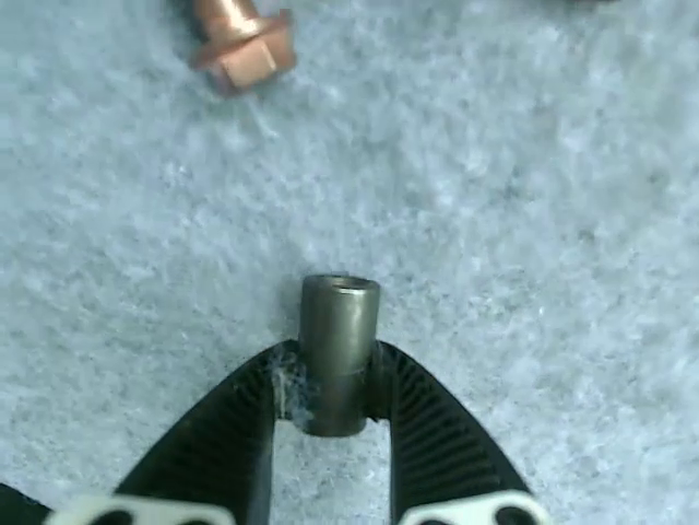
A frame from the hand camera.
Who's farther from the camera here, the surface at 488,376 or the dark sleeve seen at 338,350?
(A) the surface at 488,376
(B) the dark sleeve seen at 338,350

A

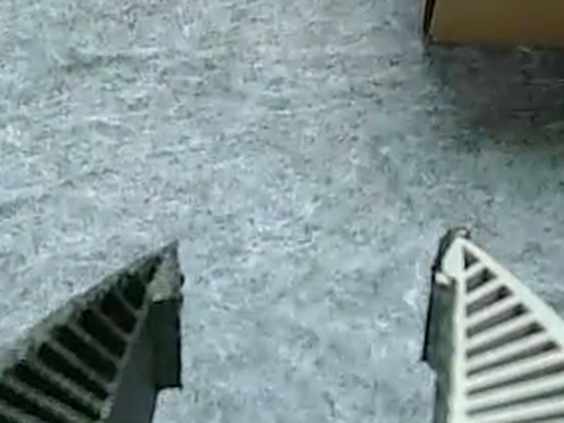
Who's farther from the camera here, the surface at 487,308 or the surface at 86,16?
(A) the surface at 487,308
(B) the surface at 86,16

B

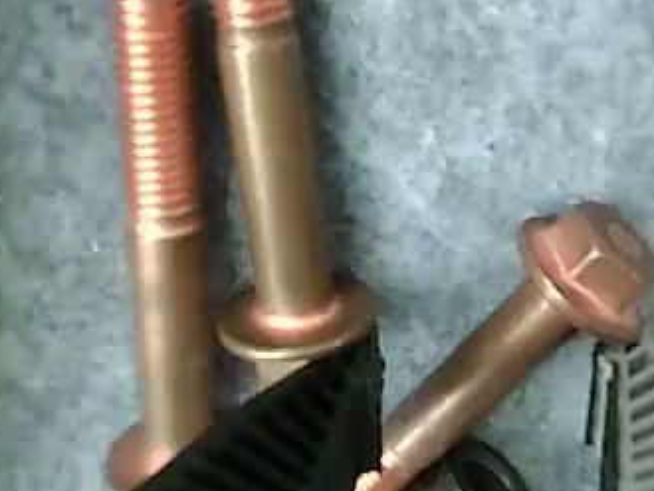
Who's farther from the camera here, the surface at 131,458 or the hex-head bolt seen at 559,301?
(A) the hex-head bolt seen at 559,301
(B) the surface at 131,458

B

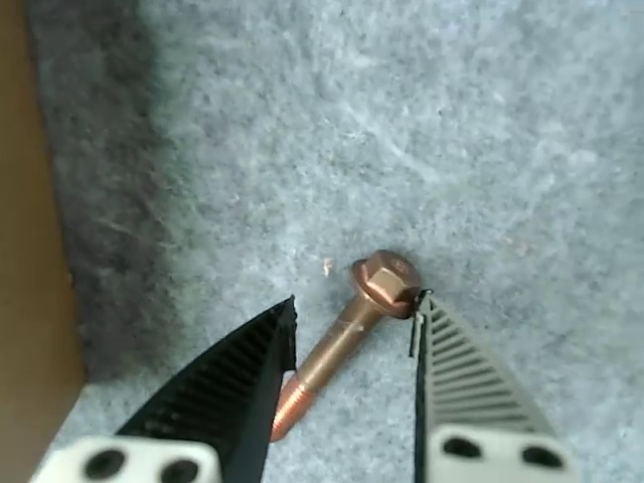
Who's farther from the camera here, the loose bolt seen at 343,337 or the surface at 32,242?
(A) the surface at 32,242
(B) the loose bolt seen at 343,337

B

